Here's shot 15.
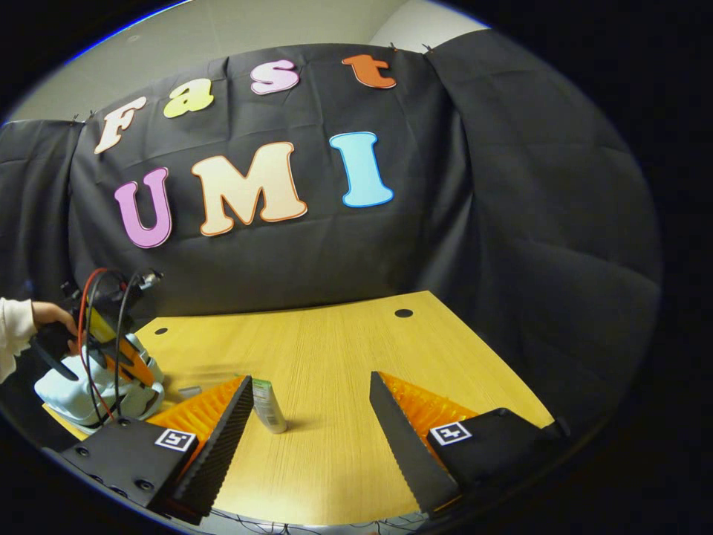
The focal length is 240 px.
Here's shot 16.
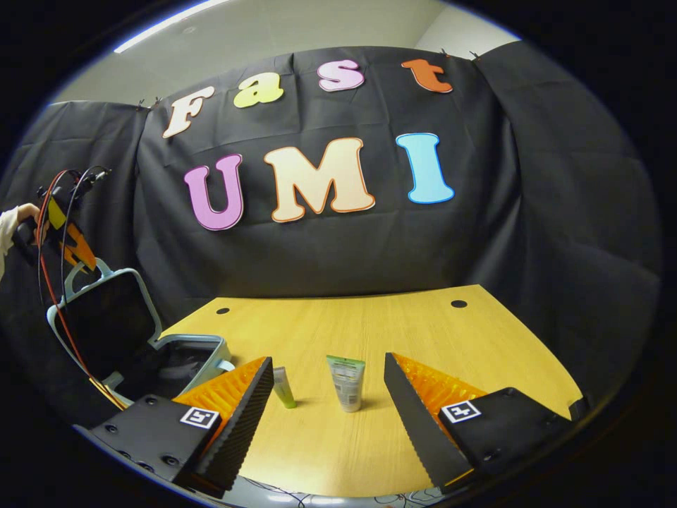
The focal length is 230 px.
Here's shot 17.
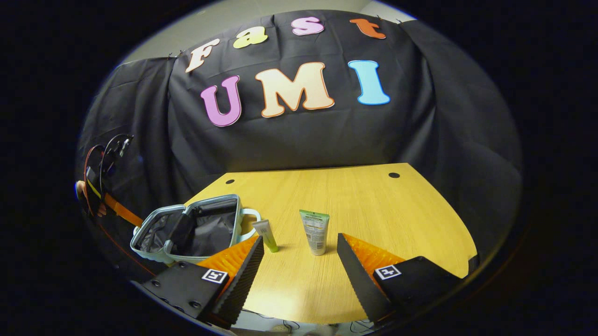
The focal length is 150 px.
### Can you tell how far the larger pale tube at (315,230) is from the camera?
Approximately 26.0 cm.

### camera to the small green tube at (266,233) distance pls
The small green tube at (266,233) sits about 28.9 cm away.

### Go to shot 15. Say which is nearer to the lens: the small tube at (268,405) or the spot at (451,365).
Looks like the small tube at (268,405).

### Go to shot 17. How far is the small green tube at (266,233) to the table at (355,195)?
Around 36.8 cm, point to point.

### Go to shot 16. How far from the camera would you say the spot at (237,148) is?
Looks like 75.6 cm.

